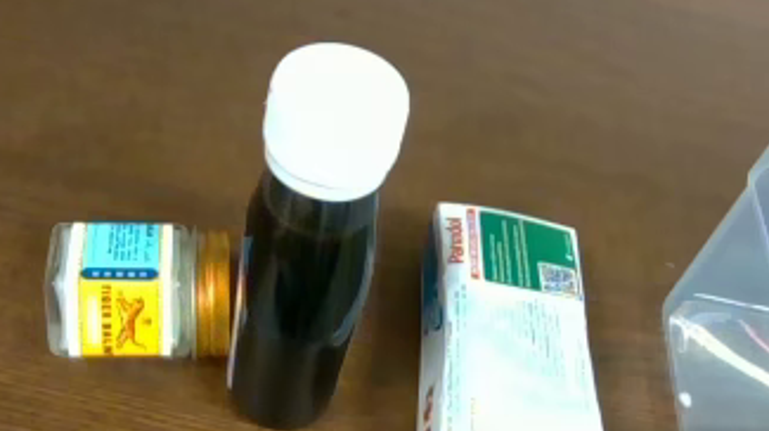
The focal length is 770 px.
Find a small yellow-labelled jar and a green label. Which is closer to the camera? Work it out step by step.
Small yellow-labelled jar: pixel (136, 273), depth ≈ 21.1 cm
Green label: pixel (526, 247), depth ≈ 26.0 cm
Depths: 21.1 < 26.0
Answer: small yellow-labelled jar
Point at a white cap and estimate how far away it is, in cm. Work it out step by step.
Location: (337, 105)
Opposite edges: (314, 198), (352, 49)
Size in pixels = √((352 − 314)² + (198 − 49)²) = 154 px
Actual size ≈ 3.4 cm
Depth = focal length × actual size / size in pixels = 770 × 3.4 / 154 = 17.0 cm
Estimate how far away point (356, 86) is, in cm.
16.3
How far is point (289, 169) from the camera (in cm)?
16.2
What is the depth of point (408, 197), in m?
0.308
